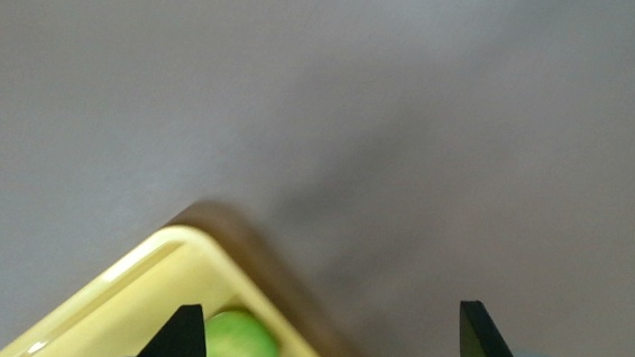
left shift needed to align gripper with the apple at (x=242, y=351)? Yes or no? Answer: Yes.
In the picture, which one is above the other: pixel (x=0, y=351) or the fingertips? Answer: In the picture, the fingertips are above pixel (x=0, y=351).
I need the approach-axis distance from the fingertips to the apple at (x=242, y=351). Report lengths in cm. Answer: Roughly 16.2 cm ahead of the tips.
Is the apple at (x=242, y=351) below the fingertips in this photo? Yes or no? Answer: Yes.
